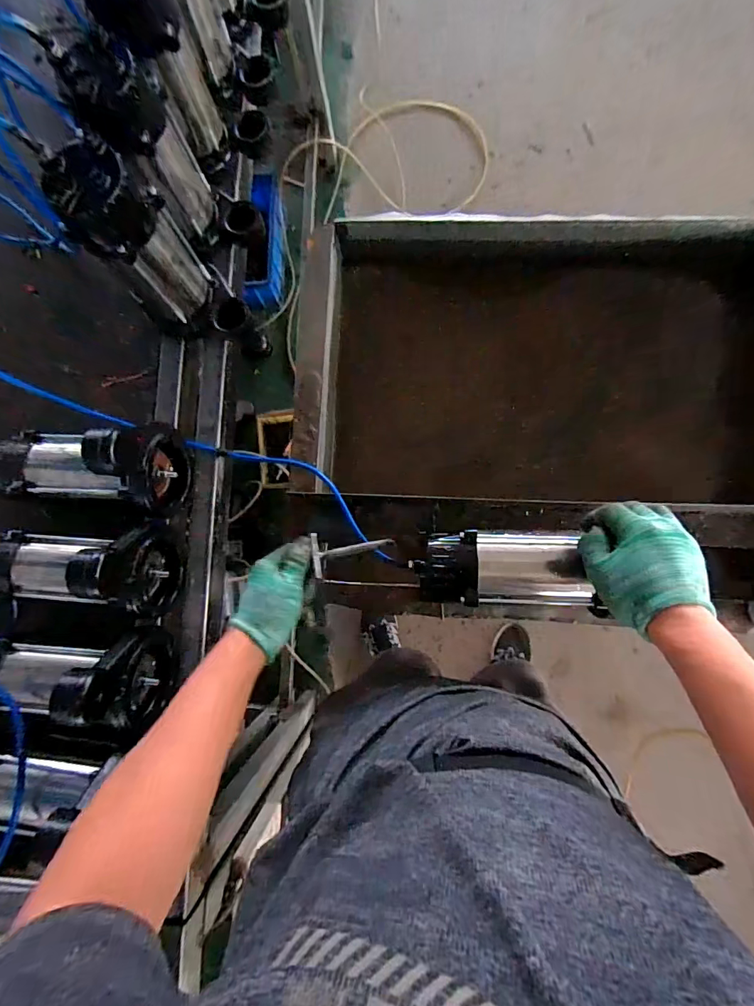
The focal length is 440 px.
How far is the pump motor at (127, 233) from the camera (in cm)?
55.0
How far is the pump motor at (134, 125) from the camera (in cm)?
56.6
